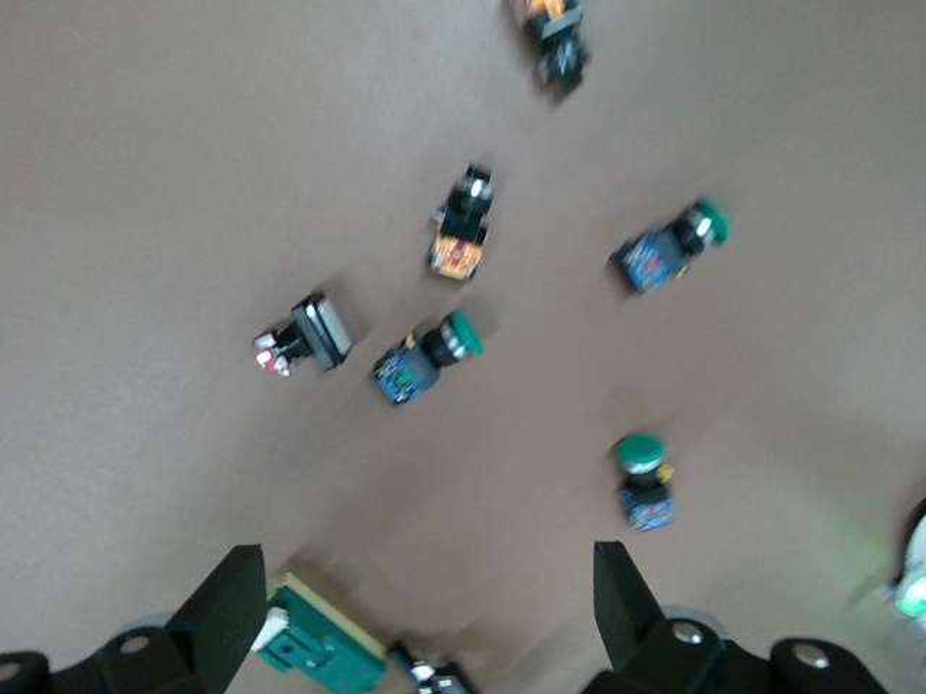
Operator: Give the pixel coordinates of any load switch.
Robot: column 317, row 654
